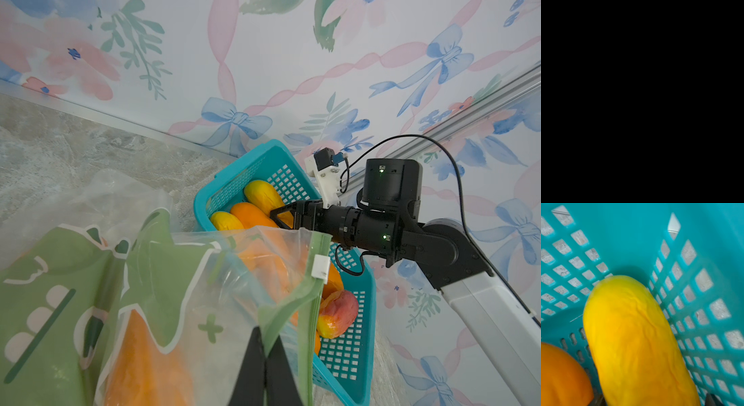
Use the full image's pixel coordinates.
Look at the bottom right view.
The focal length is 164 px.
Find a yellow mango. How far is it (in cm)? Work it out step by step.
Pixel: (636, 340)
Edges: (601, 388), (681, 355)
Size in the image = √((681 − 601)² + (388 − 355)²) = 87 px
Real size ≈ 4.8 cm
Depth = focal length × real size / size in the image = 164 × 4.8 / 87 = 9.0 cm
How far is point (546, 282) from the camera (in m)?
0.12
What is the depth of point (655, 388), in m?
0.09
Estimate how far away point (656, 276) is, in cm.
10.6
